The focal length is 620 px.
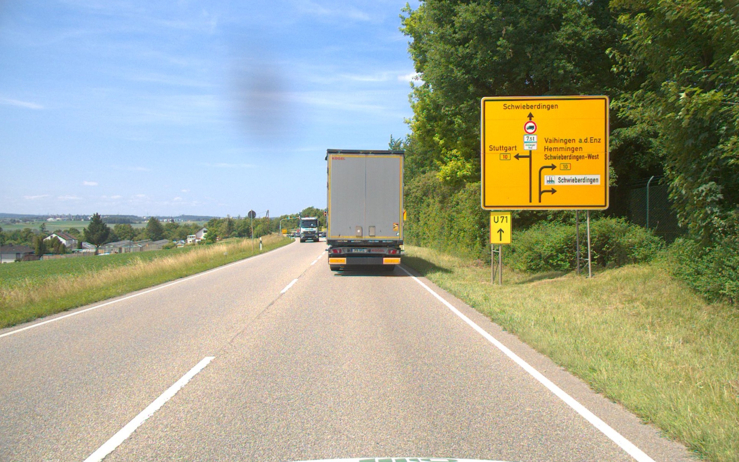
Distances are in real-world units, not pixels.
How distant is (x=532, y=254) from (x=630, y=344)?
471 inches

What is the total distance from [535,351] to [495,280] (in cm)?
1137

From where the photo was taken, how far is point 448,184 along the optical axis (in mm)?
36802

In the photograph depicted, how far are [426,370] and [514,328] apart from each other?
319 cm

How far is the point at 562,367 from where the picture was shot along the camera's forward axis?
279 inches

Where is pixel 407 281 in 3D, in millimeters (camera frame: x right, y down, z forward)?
(1149, 1433, 18647)

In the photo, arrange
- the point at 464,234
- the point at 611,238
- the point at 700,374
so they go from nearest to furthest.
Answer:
the point at 700,374, the point at 611,238, the point at 464,234

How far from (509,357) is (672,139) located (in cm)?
833

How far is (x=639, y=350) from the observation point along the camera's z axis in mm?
7721

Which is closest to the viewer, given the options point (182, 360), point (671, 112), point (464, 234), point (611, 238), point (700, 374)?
point (700, 374)

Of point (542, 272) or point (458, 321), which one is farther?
point (542, 272)

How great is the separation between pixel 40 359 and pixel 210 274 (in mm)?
15548

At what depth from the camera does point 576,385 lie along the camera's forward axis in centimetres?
620

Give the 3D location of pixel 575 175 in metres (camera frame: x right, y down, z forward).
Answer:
(5.76, -1.49, 17.33)

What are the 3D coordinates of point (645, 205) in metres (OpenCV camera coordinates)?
(11.36, -1.01, 25.54)

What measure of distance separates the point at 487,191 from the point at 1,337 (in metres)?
12.2

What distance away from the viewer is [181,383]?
20.3ft

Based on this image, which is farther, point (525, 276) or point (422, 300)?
point (525, 276)

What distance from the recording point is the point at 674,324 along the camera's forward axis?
980 cm

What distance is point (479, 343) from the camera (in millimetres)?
8565

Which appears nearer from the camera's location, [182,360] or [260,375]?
[260,375]

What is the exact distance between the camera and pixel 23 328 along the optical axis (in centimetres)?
1077

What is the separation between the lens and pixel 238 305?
12759mm
